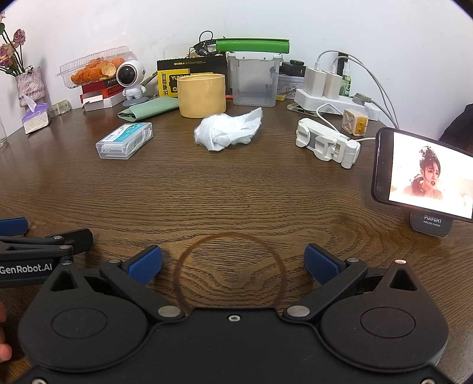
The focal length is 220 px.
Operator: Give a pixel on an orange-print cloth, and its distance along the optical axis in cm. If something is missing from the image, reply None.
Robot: None
Operator: Say the depth of the green lid. Tell me briefly. If something is missing from the image, reply None.
Robot: The green lid sits about 36 centimeters away.
Operator: At which pixel can you see a yellow round container, and how far away, in cm? If something is missing from the image, reply None.
Robot: (202, 95), 36 centimeters
Operator: Locate a crumpled white cloth with one point. If something is missing from the image, reply None.
Robot: (228, 130)
